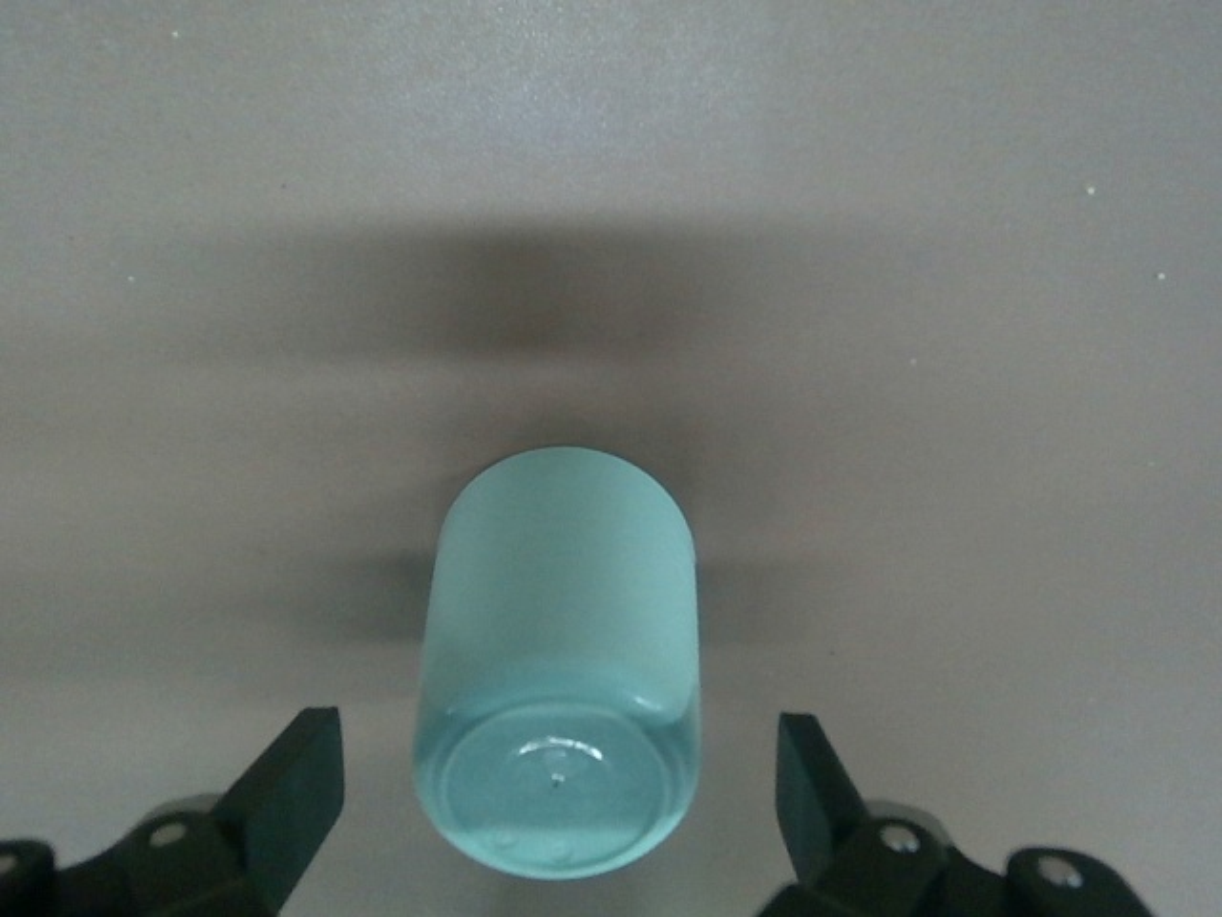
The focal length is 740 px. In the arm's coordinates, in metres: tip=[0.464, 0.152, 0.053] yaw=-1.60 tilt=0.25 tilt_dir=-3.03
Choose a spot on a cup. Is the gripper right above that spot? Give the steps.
Cup: at (558, 631)
Spot straight below the gripper: (567, 730)
Offset right in the picture ≈ 0.000 m
Offset up in the picture ≈ 0.036 m
Picture right, in the arm's axes = (cos(yaw), sin(yaw)) = (cos(-1.60), sin(-1.60)) = (-0.029, -1.000)
Picture up, in the arm's axes = (-sin(yaw), cos(yaw)) = (1.000, -0.029)
Move = offset right × picture right + offset up × picture up = 0.000 × (-0.029, -1.000) + 0.036 × (1.000, -0.029) = (0.036, -0.001) m
Target = tip + move = (0.464, 0.152) + (0.036, -0.001) = (0.500, 0.151) m
Length of the move = √(0.036² + (-0.001)²) = 0.036 m
Lined up (within 0.02 m)? 0.036 ≥ 0.02, so no
